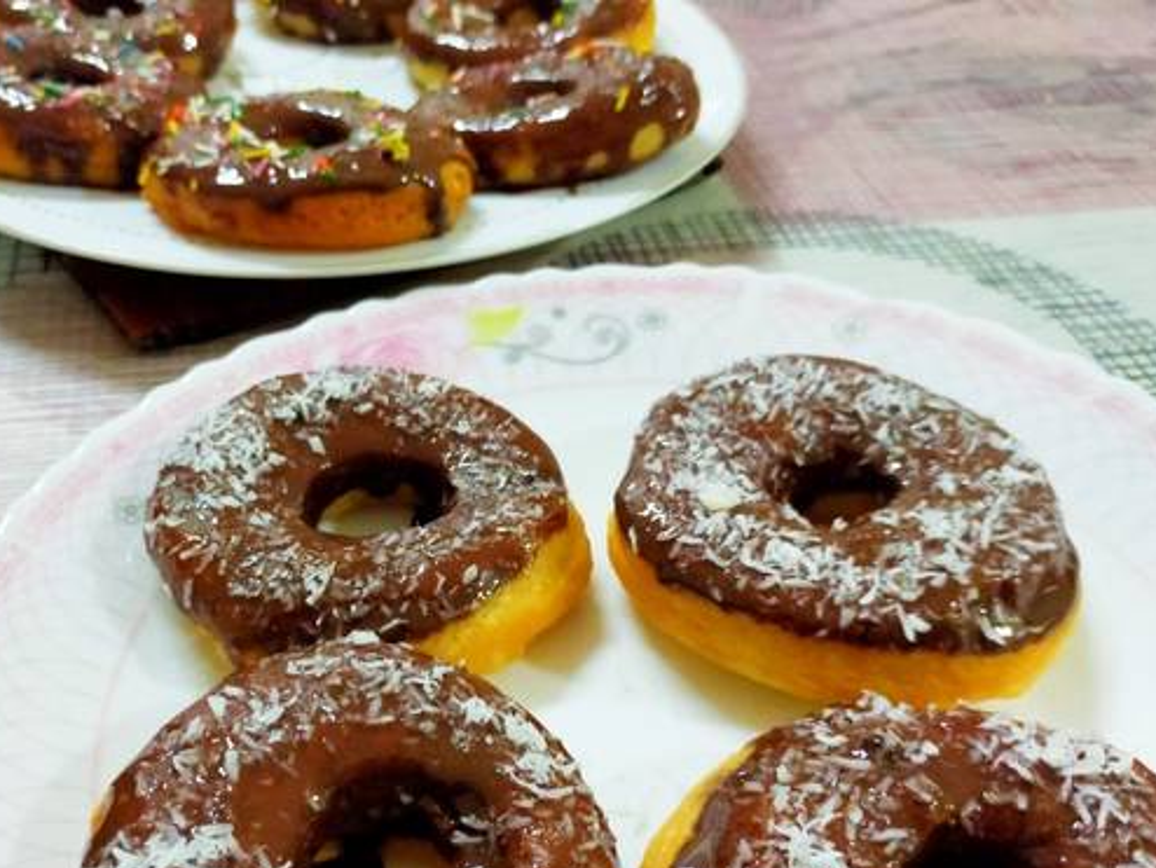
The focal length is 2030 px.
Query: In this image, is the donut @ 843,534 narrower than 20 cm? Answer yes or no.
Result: yes
